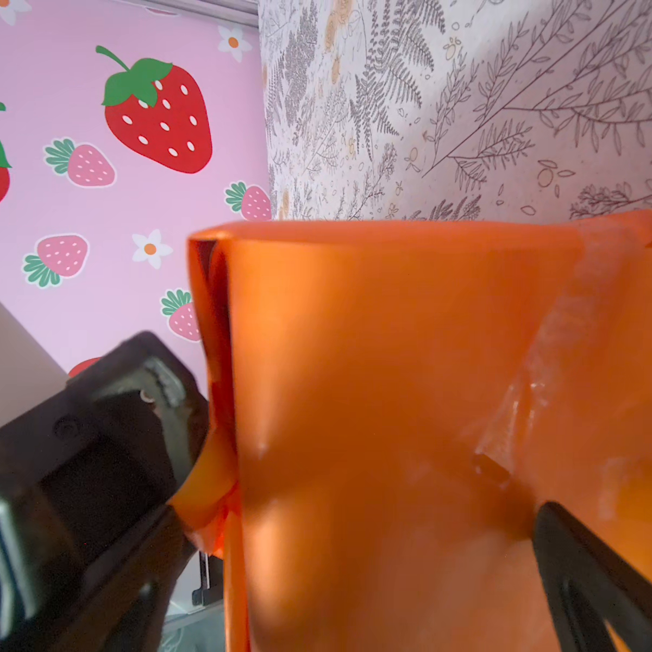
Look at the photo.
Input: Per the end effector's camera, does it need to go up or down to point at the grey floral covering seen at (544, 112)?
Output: up
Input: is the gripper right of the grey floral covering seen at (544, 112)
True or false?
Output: false
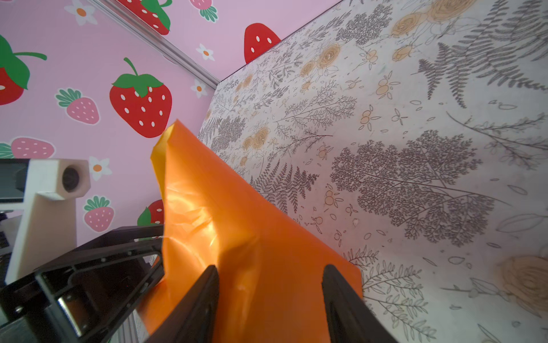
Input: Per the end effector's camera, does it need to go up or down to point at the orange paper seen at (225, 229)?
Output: up
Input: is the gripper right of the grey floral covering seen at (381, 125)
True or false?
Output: false
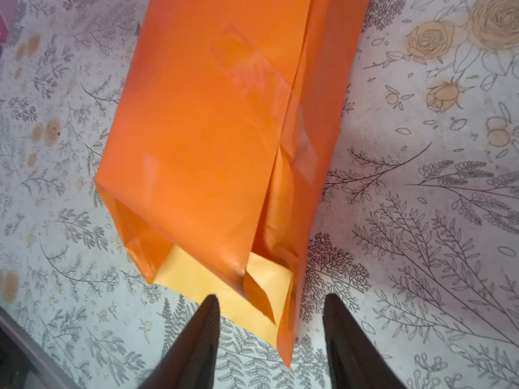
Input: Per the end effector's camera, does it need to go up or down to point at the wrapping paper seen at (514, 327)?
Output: down
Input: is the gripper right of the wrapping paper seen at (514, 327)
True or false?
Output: false
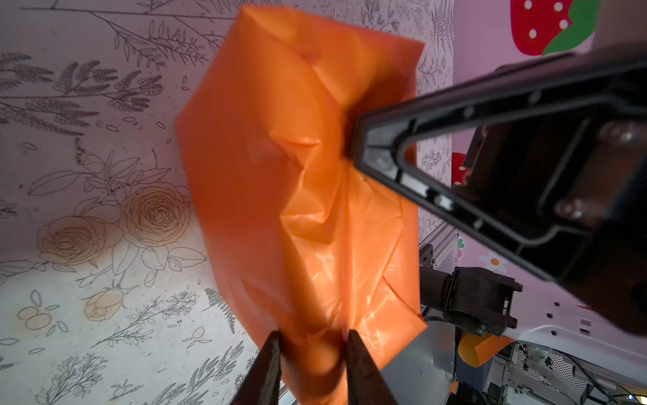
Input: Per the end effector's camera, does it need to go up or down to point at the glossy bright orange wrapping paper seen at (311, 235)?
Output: up
